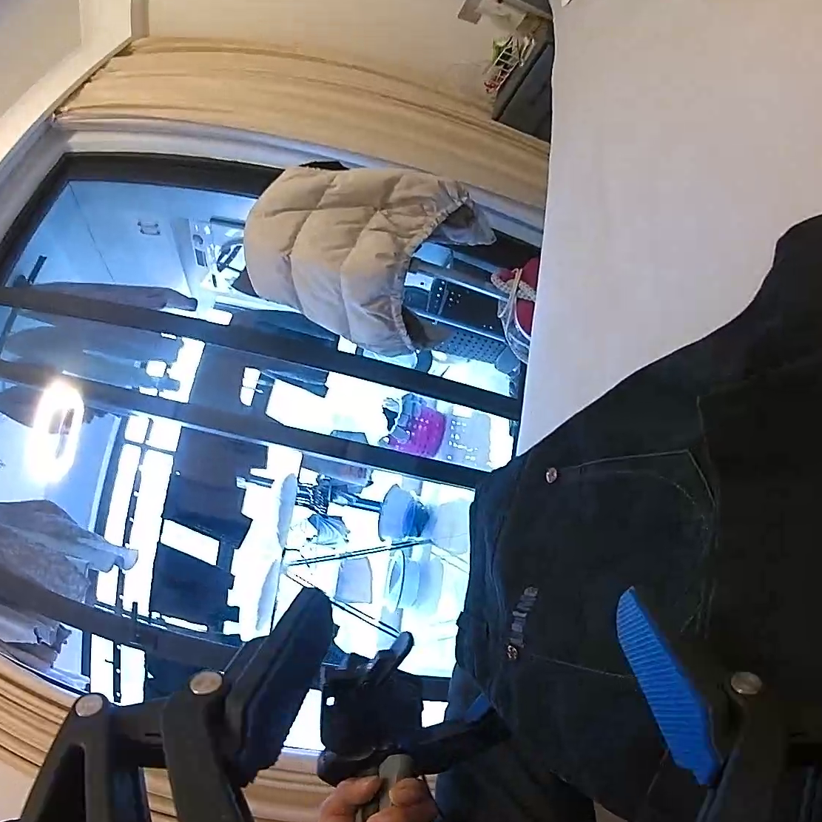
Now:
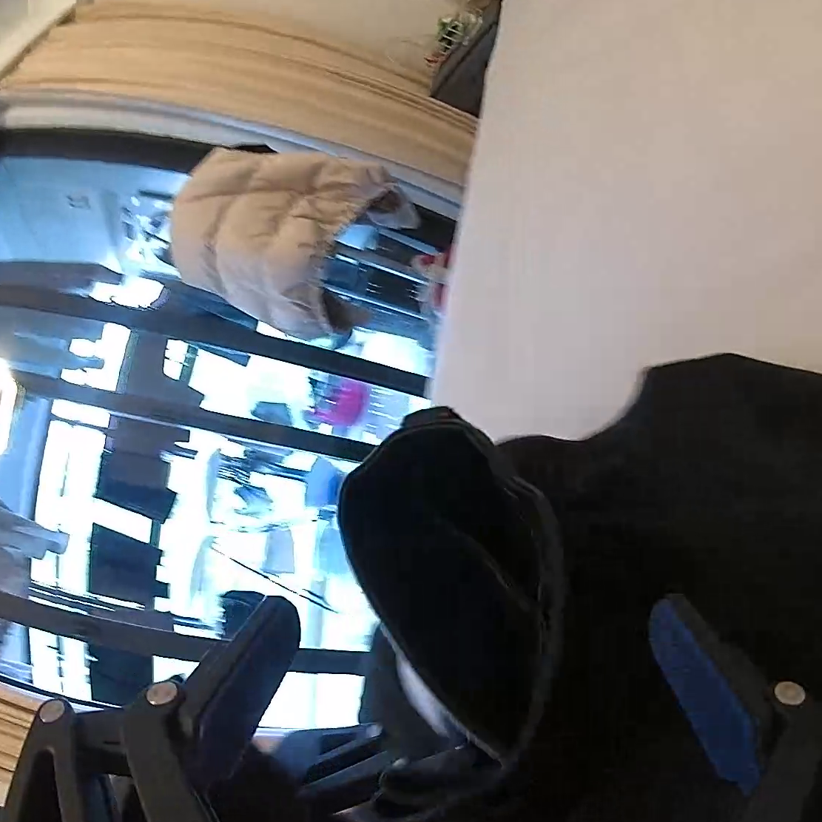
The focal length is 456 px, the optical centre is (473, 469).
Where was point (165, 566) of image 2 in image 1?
[236, 590]
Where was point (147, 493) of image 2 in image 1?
[220, 520]
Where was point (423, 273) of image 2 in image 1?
[502, 288]
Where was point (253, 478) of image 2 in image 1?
[330, 508]
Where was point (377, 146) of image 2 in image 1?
[444, 168]
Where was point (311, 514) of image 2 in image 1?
[386, 544]
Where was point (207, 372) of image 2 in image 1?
[283, 400]
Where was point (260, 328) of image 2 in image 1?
[339, 344]
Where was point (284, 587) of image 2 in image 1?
[357, 615]
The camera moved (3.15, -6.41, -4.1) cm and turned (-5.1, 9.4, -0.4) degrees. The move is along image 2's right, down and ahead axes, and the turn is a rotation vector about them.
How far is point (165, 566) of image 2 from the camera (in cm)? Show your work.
Match in image 1: (236, 590)
Lens distortion: too large to triangulate
Depth by eye ~ 209.3 cm
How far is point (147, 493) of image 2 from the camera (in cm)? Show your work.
Match in image 1: (220, 520)
Lens distortion: too large to triangulate
Depth by eye ~ 210.4 cm
